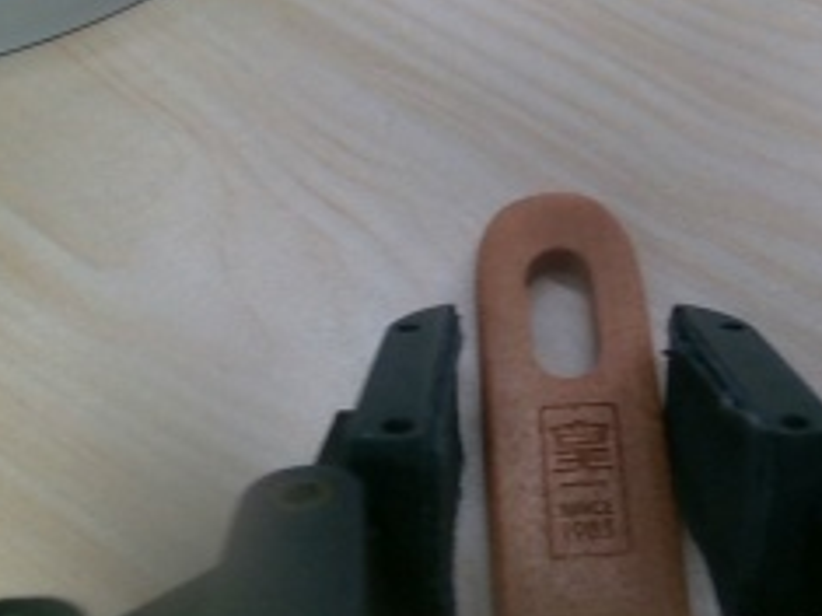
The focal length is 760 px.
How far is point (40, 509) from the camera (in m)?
0.108
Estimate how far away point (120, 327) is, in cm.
11.8
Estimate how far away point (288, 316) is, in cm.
11.8
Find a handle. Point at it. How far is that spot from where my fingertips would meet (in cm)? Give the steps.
Where the fingertips would meet: at (559, 369), depth ≈ 11.2 cm
Handle: at (596, 502), depth ≈ 8.5 cm
Forward = object depth - fingertip depth = 8.5 - 11.2 = -2.7 cm
Right of the fingertips ≈ 0.2 cm
Down from the fingertips ≈ 1.3 cm
Straight-line distance = √(forward² + right² + down²) = √((-2.7)² + 0.2² + 1.3²) = 3.0 cm
